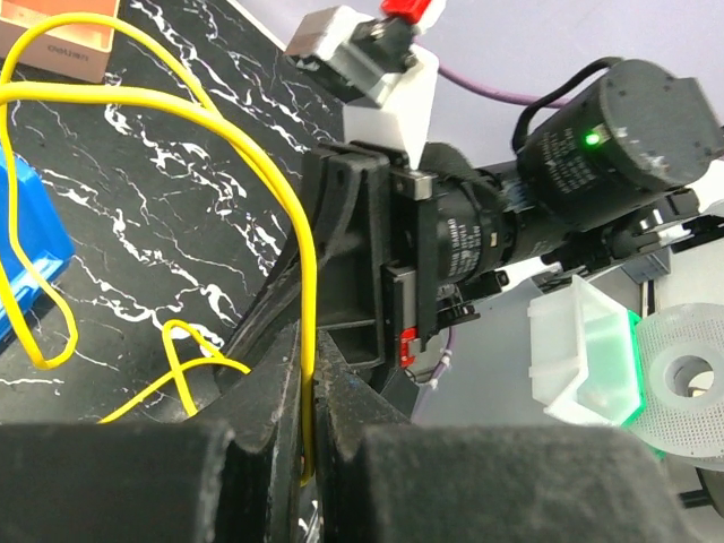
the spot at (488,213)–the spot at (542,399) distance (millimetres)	462
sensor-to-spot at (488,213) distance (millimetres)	248
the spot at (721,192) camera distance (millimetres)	358
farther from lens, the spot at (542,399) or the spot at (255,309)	spot at (542,399)
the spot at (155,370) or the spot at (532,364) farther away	spot at (532,364)
